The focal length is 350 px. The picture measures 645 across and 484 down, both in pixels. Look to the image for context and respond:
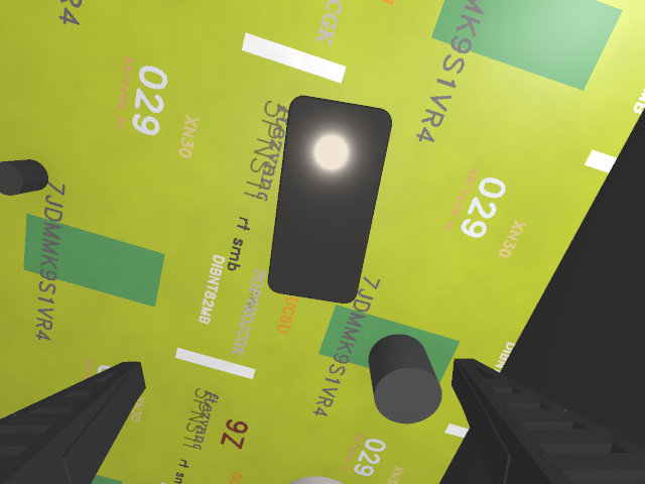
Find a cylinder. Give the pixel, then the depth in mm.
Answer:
(403, 379), 274 mm

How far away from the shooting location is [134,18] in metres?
0.249

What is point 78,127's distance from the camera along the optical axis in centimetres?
27.2

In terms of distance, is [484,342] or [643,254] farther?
[643,254]

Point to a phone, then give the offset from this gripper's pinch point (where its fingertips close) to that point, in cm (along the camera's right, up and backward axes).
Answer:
(327,197), offset (1.1, 7.3, -17.1)

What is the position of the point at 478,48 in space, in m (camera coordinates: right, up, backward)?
(0.110, 0.136, -0.249)

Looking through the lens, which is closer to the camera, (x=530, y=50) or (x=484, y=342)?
(x=530, y=50)

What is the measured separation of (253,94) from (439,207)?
168mm

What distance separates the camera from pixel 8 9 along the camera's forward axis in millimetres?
250

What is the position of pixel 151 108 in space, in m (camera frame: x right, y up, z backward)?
(-0.129, 0.101, -0.267)

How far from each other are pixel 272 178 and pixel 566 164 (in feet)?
0.744

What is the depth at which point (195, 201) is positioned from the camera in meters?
0.287

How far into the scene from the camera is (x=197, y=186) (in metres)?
0.283

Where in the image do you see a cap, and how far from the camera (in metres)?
(22,176), 0.260 metres

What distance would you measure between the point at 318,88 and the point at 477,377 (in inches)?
8.98

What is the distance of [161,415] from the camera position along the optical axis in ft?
1.152

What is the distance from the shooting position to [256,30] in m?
0.249

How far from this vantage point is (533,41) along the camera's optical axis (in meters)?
0.246

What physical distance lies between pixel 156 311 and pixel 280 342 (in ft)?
0.376

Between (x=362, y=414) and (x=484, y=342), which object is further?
(x=362, y=414)
